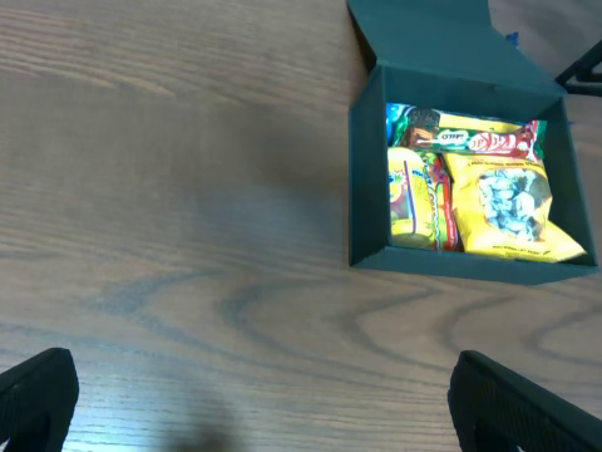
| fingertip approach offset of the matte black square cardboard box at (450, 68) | 14.4in. |
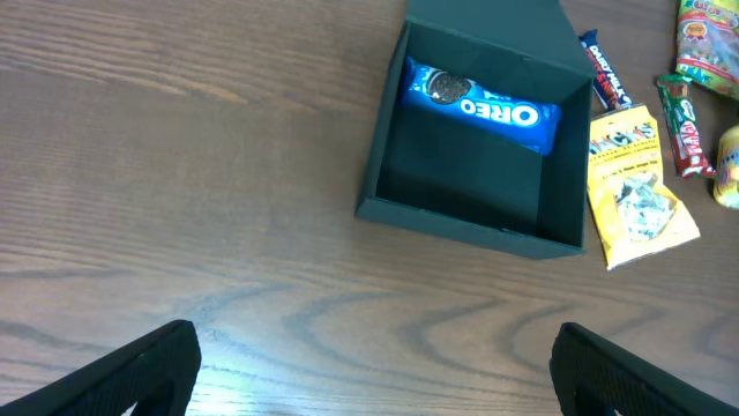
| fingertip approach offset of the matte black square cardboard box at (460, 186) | 12.0in. |
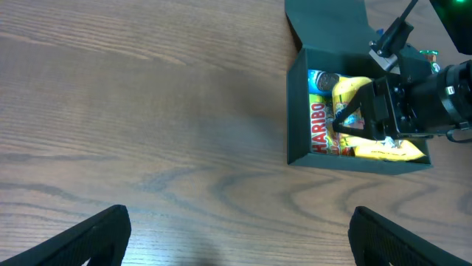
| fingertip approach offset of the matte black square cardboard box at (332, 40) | 15.6in. |
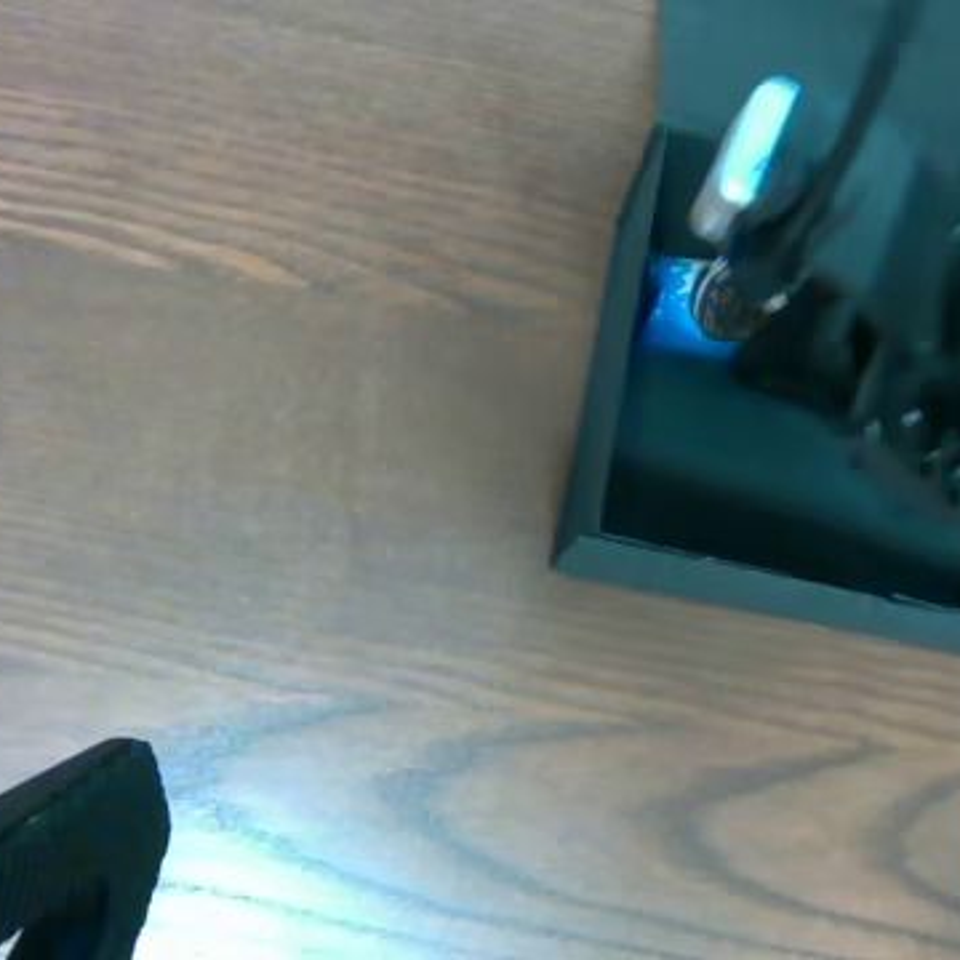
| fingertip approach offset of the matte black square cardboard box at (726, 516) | 11.1in. |
